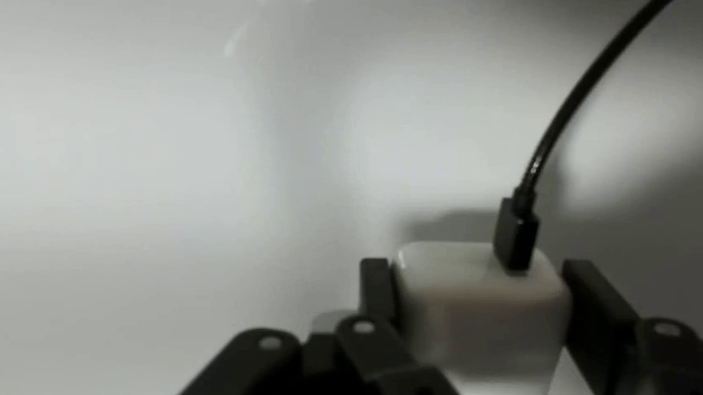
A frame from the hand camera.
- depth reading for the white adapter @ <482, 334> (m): 0.15
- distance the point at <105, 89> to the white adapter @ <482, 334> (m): 0.12
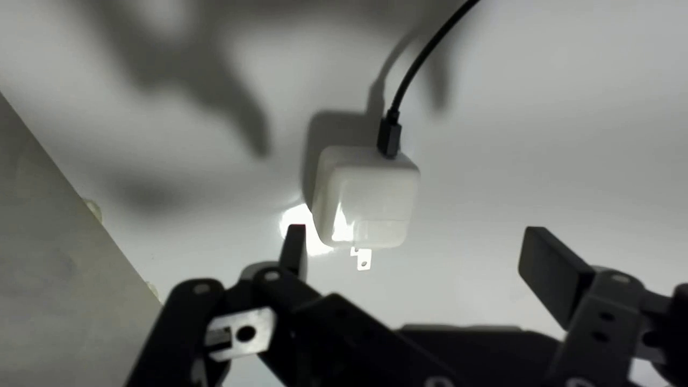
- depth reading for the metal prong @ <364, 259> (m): 0.23
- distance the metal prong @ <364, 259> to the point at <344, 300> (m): 0.13
